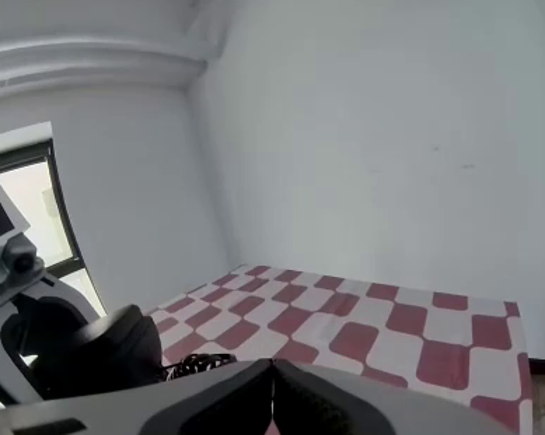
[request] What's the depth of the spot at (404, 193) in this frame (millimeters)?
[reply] 838 mm
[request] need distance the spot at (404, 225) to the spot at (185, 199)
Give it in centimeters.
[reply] 144.4 cm
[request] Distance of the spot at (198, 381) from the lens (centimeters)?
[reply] 6.8 cm
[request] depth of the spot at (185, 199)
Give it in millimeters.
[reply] 1567 mm
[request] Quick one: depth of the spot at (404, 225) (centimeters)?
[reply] 86.2 cm
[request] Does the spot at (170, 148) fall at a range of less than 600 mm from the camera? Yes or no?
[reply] No
